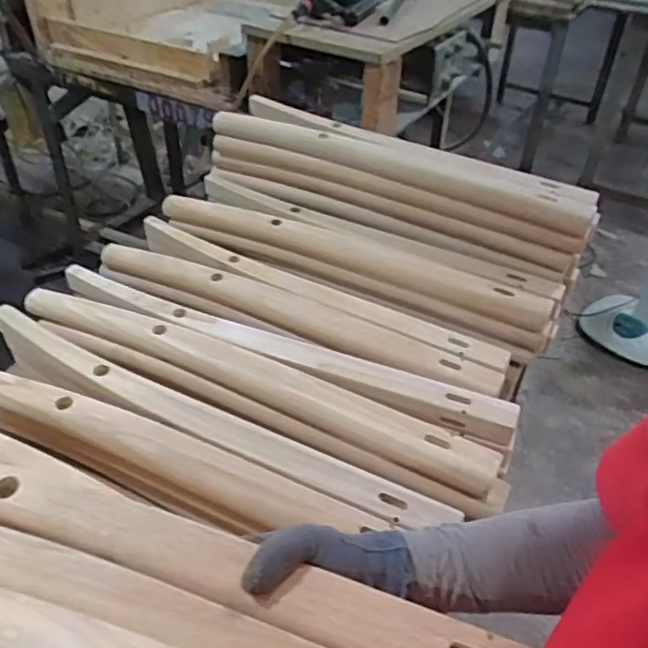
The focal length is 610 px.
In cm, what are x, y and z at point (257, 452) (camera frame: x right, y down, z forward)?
(-6.5, 12.6, 59.8)

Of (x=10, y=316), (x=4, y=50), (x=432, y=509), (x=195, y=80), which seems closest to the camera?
(x=432, y=509)

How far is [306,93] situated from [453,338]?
0.991 metres

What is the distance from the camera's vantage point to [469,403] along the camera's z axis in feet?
2.168

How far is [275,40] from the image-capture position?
1.287 metres

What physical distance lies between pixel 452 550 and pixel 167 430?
312mm

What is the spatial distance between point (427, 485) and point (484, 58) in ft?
5.140

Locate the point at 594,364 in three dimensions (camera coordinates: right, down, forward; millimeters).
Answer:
(922, 137, 2073)

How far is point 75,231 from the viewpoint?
214.4 cm

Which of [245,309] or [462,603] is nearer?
[462,603]

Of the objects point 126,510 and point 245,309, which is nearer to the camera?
point 126,510

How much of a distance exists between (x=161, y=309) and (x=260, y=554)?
42.9cm

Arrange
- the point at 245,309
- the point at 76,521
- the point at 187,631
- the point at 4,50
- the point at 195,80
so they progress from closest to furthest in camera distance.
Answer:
1. the point at 187,631
2. the point at 76,521
3. the point at 245,309
4. the point at 195,80
5. the point at 4,50

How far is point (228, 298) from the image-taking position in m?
0.861

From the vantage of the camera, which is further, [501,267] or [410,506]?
[501,267]

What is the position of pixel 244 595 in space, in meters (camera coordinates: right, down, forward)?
(-0.053, 0.182, 0.408)

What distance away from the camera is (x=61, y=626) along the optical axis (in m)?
0.385

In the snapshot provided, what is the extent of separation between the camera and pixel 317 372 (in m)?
0.686

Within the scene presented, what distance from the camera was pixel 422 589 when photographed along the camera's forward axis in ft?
1.428

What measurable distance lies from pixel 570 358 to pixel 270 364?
1.656 meters

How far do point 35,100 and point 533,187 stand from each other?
1.601 meters

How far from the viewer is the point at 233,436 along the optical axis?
614mm

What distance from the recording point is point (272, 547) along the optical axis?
0.416 m
